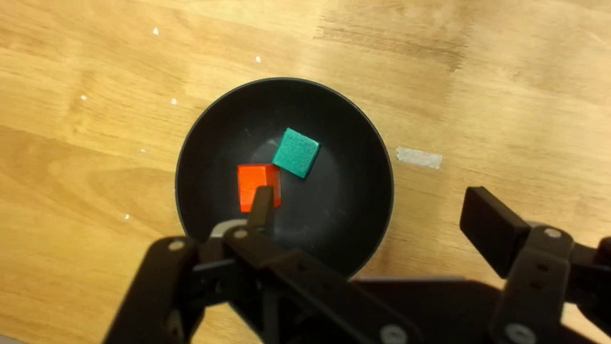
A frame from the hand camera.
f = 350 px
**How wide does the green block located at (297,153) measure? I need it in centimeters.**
3 centimeters

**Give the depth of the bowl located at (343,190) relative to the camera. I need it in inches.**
13 inches

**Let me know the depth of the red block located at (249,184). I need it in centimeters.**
31 centimeters

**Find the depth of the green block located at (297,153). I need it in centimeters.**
32 centimeters

